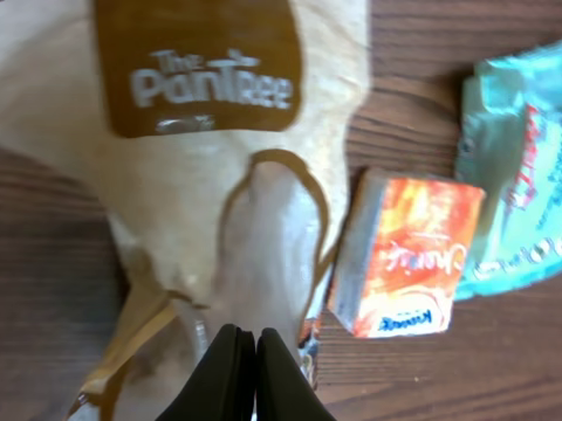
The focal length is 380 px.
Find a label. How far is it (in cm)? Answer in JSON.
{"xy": [203, 59], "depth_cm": 14.4}
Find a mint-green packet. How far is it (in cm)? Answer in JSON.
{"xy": [543, 95], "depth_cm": 14.7}
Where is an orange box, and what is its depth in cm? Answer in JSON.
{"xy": [413, 214], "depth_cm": 16.1}
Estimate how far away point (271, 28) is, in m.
0.147
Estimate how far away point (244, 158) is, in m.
0.160
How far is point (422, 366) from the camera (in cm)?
21.9
